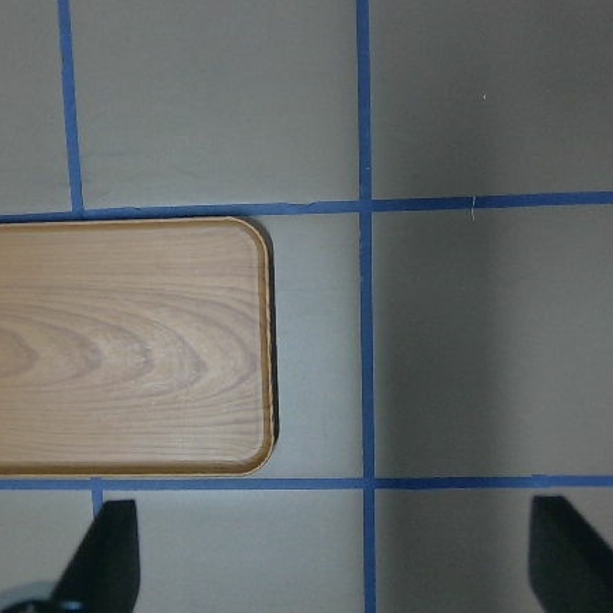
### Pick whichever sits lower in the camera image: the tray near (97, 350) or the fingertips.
the fingertips

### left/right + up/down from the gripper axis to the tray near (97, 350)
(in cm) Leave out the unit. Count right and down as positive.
-17.0, 4.3

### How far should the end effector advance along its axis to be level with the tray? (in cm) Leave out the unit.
39.3

